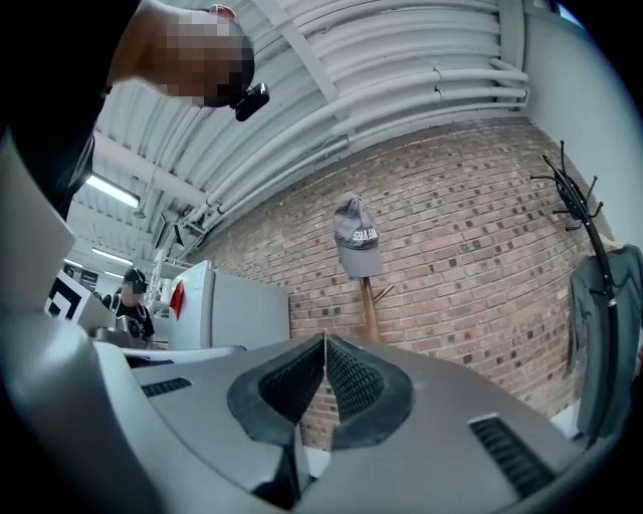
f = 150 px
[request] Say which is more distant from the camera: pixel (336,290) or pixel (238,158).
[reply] Pixel (238,158).
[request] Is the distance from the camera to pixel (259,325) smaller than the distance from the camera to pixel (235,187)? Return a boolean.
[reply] True
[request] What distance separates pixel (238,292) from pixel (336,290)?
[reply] 526 mm.
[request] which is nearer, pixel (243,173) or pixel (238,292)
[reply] Pixel (238,292).
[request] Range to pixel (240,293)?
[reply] 634 mm.
